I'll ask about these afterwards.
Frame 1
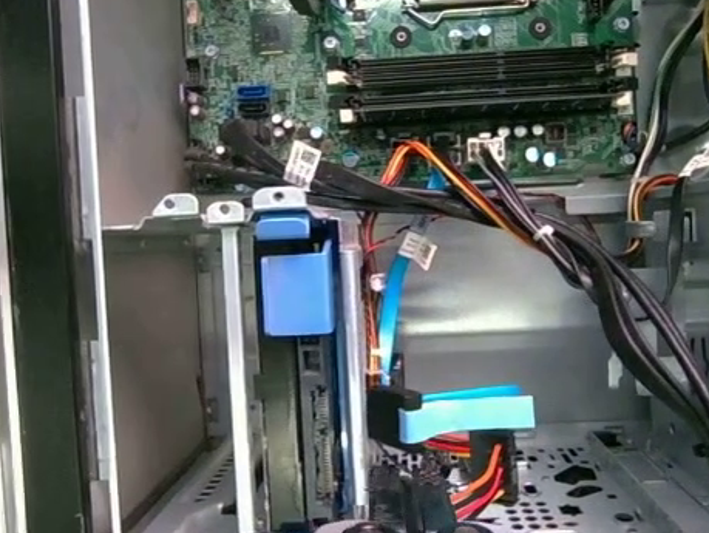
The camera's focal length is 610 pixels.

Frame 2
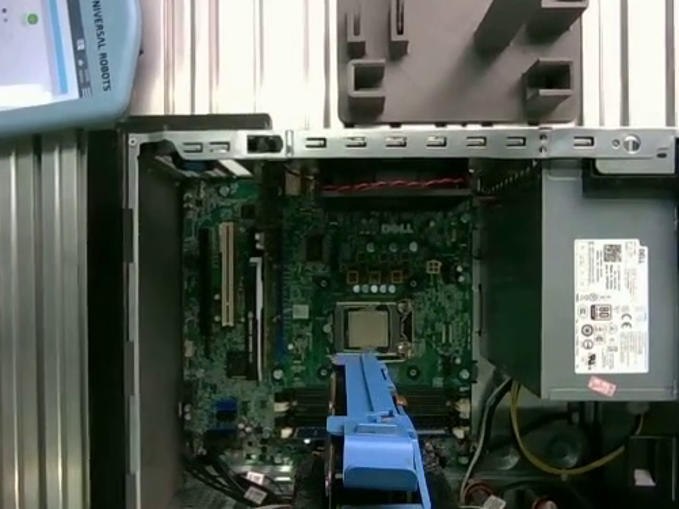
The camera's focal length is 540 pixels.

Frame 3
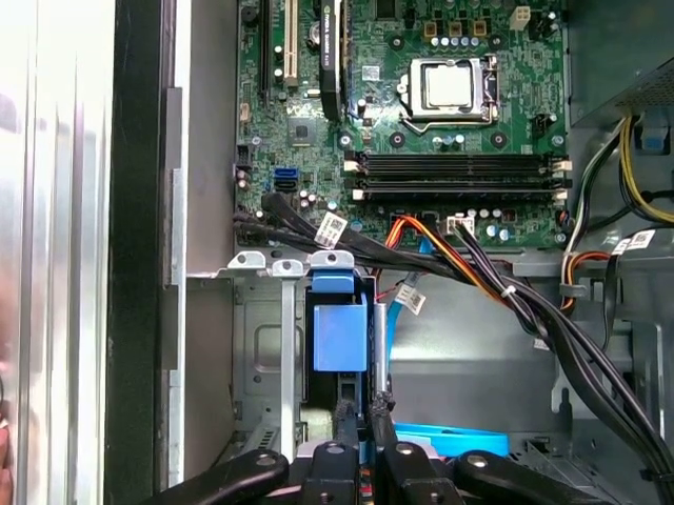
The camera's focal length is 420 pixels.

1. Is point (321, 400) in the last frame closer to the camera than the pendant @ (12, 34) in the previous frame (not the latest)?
Yes.
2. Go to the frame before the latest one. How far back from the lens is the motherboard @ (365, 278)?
Roughly 44.8 centimetres.
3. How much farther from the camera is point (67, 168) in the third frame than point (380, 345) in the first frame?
4.9 centimetres.
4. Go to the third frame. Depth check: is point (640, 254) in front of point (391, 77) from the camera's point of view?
Yes.
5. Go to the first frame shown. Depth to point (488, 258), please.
Roughly 34.8 centimetres.
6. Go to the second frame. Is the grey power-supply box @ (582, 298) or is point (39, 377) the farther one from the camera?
Point (39, 377).
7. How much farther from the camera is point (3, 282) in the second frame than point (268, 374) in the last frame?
15.6 centimetres.
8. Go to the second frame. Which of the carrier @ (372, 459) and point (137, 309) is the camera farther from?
Point (137, 309).
